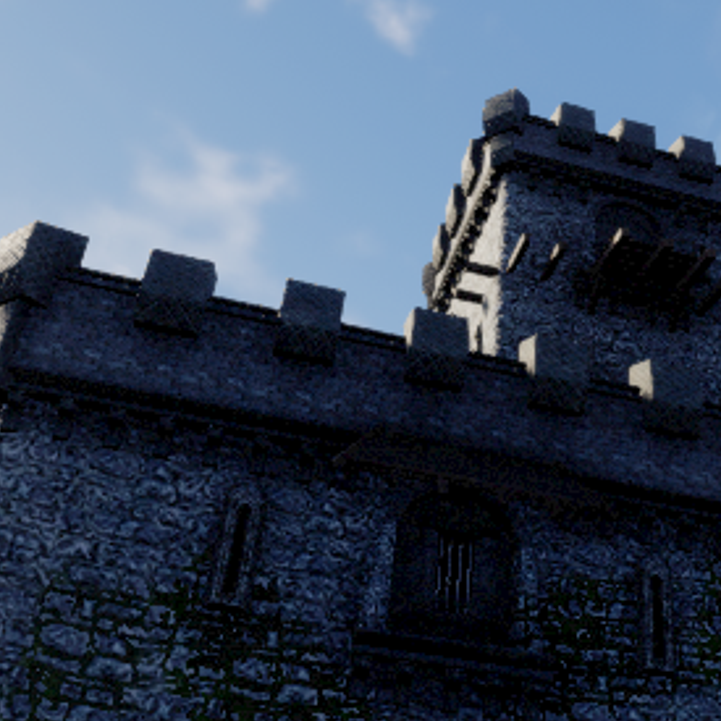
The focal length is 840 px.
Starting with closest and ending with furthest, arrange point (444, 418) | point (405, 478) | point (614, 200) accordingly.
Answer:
point (405, 478), point (444, 418), point (614, 200)

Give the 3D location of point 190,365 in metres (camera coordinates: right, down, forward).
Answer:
(-3.64, 0.20, 18.73)

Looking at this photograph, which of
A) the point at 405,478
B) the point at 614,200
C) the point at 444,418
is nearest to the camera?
the point at 405,478

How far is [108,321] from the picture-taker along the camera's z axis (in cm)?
1898

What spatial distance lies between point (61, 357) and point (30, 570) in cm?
454

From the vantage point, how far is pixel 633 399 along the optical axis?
2021cm

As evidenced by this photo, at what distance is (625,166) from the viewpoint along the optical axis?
1298 inches

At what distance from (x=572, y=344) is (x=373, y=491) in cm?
616

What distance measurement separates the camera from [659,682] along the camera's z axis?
1690 cm

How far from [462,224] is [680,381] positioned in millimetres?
17753

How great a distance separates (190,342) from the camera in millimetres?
19042

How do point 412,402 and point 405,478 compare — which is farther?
point 412,402

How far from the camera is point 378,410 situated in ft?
62.1

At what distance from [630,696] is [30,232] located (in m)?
16.2

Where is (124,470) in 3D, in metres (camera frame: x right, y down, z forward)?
(-4.82, 2.34, 17.60)

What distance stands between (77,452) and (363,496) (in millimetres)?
5953

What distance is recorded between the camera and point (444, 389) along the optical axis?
19.4m

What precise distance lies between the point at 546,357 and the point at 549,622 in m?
6.26

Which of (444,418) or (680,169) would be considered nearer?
(444,418)

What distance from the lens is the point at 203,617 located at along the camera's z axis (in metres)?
16.2

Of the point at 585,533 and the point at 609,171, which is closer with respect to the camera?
the point at 585,533

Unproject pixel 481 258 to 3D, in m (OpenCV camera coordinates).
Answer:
(4.80, -3.87, 33.43)

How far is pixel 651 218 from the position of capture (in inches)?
1279
